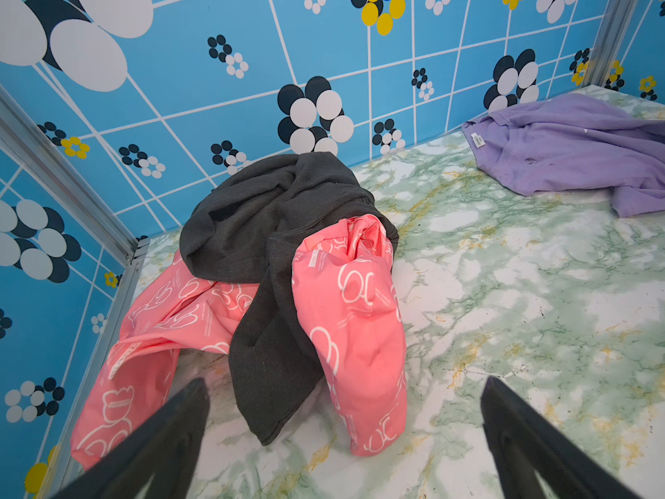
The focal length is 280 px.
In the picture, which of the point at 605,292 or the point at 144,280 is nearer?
the point at 605,292

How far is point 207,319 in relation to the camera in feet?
0.945

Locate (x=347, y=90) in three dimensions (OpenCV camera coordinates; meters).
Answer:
(0.032, -0.313, 0.567)

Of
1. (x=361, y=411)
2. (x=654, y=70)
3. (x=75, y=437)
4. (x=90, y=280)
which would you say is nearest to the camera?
(x=361, y=411)

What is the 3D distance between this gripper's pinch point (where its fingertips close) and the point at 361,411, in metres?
0.139

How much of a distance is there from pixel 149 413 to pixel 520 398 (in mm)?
338

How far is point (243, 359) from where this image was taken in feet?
0.878

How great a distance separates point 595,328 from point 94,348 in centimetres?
72.7

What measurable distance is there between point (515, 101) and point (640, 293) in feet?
1.829

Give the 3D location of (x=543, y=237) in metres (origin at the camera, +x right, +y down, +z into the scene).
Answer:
(0.312, -0.017, 0.401)

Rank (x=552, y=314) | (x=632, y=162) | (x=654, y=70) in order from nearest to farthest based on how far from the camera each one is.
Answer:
(x=552, y=314)
(x=632, y=162)
(x=654, y=70)

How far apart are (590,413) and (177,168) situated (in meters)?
0.705

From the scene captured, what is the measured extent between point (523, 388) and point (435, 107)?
1.885 ft

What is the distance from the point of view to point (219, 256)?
346 millimetres

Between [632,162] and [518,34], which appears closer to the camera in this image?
[632,162]

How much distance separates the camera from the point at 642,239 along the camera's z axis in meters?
0.364

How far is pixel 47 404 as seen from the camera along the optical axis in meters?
0.407

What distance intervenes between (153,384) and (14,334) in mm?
255

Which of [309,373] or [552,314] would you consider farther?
[552,314]

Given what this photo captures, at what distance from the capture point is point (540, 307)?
33.5 centimetres

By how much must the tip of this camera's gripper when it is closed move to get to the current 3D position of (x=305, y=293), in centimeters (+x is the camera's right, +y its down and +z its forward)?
(-2.2, -1.5, 11.5)

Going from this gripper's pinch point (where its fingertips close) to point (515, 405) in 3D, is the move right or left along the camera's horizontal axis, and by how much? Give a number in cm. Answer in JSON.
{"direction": "right", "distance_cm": 4.9}

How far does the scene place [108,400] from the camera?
24.6 centimetres

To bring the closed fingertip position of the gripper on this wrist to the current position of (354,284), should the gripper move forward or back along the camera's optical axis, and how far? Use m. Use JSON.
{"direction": "forward", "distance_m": 0.113}

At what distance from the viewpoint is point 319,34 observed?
495 millimetres

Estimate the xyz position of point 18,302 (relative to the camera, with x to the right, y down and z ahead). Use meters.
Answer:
(-0.433, 0.067, 0.407)

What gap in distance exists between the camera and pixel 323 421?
0.311 metres
